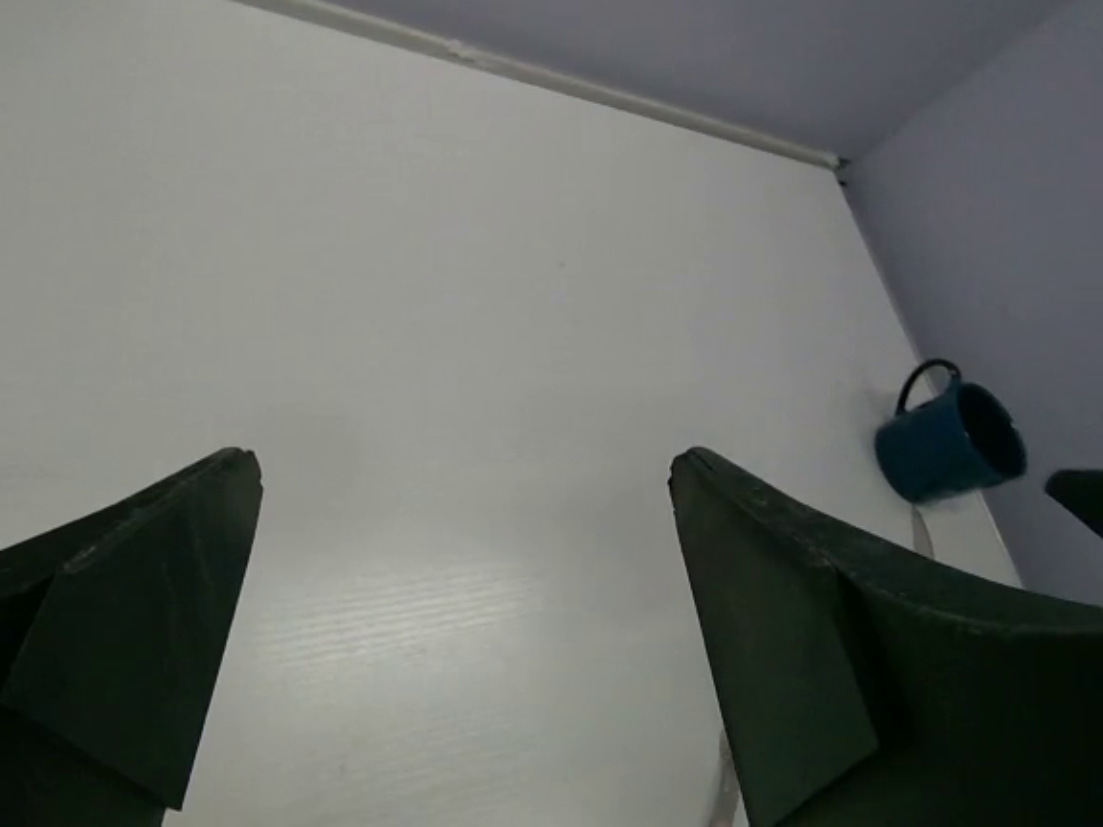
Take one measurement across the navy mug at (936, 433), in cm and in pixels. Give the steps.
Physical size ≈ 11.3 cm
Edges: (876, 457), (1003, 407)
Size in the image = √((1003 − 876)² + (457 − 407)²) = 136 px
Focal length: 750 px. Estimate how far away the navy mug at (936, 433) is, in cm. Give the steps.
Depth = focal length × physical size ÷ size in the image = 750 × 11.3 ÷ 136 = 62.3 cm
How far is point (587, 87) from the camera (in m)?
0.71
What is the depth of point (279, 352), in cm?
42.7
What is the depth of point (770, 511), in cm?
10.4
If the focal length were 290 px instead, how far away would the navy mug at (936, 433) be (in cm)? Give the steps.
Depth = focal length × physical size ÷ size in the image = 290 × 11.3 ÷ 136 = 24.1 cm
